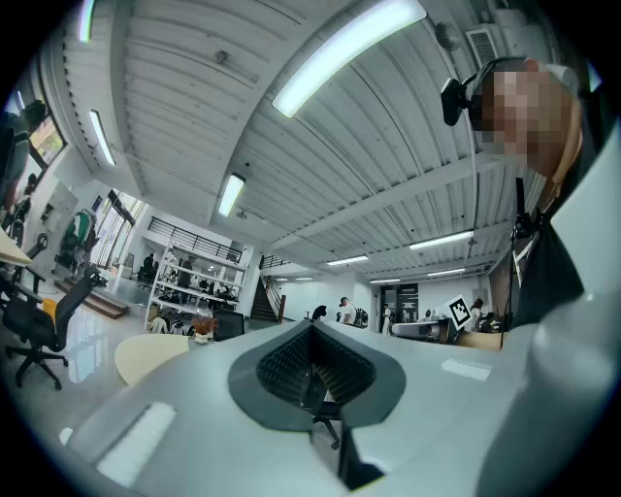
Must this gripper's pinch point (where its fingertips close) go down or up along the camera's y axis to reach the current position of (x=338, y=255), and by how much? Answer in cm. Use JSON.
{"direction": "down", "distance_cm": 21.4}

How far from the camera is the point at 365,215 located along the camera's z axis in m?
2.550

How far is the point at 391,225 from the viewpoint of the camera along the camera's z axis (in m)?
2.655

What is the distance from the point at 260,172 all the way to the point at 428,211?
2.789 metres

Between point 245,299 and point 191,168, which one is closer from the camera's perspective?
point 191,168

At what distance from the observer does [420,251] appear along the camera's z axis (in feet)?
10.906

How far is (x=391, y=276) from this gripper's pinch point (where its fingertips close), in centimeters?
580.1

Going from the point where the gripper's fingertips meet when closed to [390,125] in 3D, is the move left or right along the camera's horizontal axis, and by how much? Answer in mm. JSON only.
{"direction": "right", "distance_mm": 796}

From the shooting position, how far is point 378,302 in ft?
16.528

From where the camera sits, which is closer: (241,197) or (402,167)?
(402,167)

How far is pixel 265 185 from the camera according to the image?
2228 mm

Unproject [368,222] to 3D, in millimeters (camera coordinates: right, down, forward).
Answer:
(1147, -486, 2737)

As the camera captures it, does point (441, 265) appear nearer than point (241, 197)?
No

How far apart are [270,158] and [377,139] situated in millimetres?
1328

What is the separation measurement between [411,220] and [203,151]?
11.917ft

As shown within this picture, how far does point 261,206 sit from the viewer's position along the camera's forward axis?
9.144ft

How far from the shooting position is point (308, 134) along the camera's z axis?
4.471 feet

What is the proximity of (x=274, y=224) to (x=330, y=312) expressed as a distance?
359.8cm

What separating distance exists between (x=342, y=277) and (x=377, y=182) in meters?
3.884

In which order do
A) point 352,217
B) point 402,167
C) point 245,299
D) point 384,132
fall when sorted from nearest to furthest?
1. point 384,132
2. point 402,167
3. point 352,217
4. point 245,299

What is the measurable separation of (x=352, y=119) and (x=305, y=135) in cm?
52.9

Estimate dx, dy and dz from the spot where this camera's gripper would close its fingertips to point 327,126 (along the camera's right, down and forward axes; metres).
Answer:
(0.176, -1.304, 1.146)

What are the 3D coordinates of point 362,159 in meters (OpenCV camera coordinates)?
(0.634, -1.059, 1.554)

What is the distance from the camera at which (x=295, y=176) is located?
1.976 m

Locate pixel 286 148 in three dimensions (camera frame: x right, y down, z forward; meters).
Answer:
(-0.276, -1.198, 1.553)

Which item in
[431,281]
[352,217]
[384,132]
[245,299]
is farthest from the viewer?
[431,281]

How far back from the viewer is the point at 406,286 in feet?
15.550
